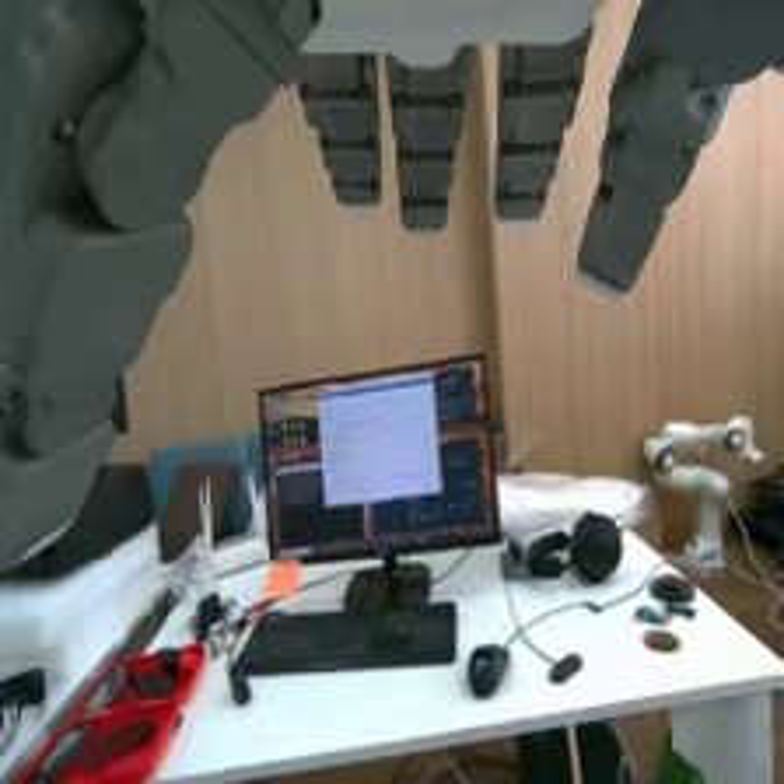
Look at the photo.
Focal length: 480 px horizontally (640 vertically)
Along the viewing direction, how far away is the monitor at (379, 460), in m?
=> Its depth is about 1.10 metres.
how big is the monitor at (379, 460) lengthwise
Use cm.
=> It's 53 centimetres long.
